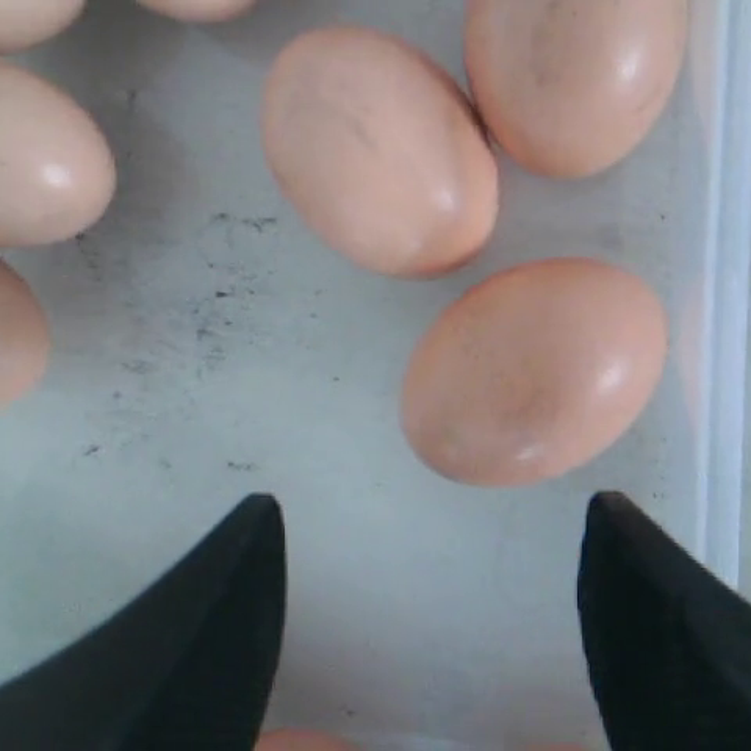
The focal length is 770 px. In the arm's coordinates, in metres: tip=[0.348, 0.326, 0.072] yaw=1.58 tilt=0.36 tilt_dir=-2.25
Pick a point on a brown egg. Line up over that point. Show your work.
Brown egg: pixel (540, 366)
Going straight down, the gripper lands at: (470, 492)
Offset right in the image: about 0.012 m
Offset up in the image: about 0.025 m
Image right, in the arm's axes = (cos(yaw), sin(yaw)) = (cos(1.58), sin(1.58)) = (-0.009, 1.000)
Image up, in the arm's axes = (-sin(yaw), cos(yaw)) = (-1.000, -0.009)
Move = offset right * image right + offset up * image up = 0.012 * (-0.009, 1.000) + 0.025 * (-1.000, -0.009) = (-0.025, 0.012) m
Target = tip + move = (0.348, 0.326) + (-0.025, 0.012) = (0.323, 0.338) m
Length of the move = sqrt((-0.025)^2 + 0.012^2) = 0.028 m
Lined up before moving (within 0.02 m)? 0.028 >= 0.02, so no
